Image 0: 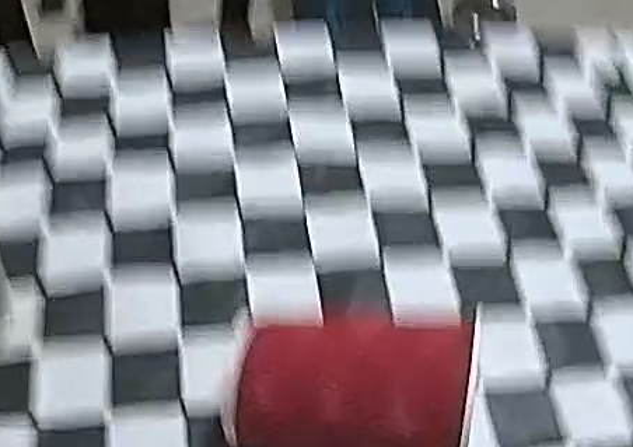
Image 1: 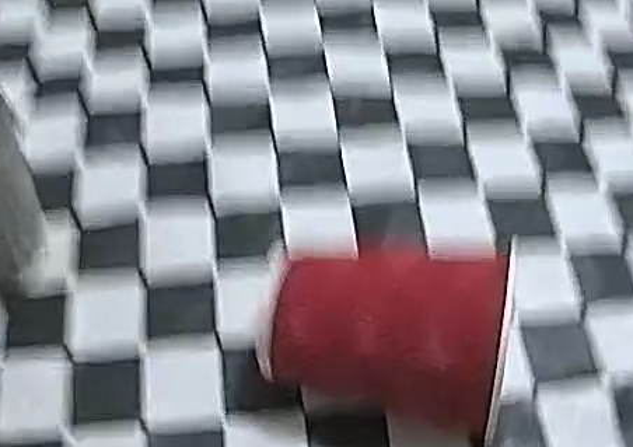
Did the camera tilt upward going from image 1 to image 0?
yes
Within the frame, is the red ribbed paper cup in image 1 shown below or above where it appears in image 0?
above
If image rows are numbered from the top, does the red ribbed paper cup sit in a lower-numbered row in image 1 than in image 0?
yes
